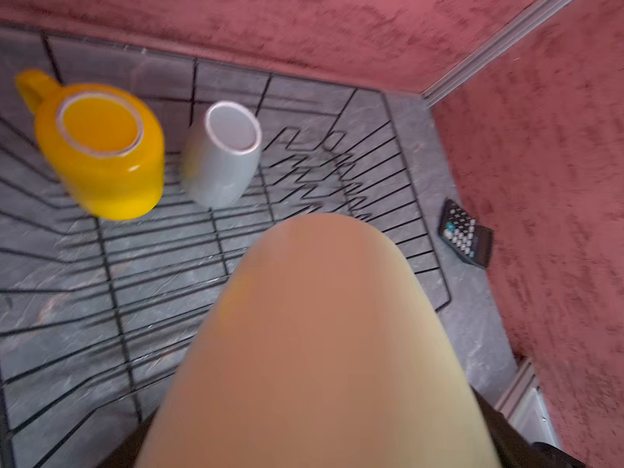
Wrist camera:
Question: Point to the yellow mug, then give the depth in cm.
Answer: (100, 149), 20.0 centimeters

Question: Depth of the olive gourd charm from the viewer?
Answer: There isn't an olive gourd charm in this view.

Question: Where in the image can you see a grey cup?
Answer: (220, 162)

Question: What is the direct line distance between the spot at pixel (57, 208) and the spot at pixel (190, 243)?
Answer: 12.6 centimeters

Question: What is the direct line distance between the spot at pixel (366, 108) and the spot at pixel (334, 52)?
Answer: 13.0 centimeters

